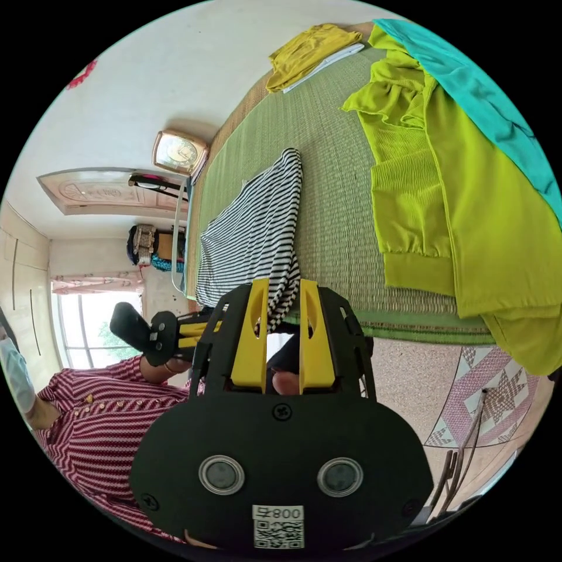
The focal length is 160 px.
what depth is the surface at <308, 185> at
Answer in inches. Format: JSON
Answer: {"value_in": 9.0}
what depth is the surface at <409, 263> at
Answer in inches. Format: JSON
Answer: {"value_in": 4.8}
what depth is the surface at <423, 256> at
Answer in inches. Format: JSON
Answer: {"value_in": 4.4}
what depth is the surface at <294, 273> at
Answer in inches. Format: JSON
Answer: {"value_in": 9.3}
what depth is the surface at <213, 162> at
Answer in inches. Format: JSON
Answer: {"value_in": 24.7}
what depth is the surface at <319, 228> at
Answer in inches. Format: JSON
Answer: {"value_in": 8.5}
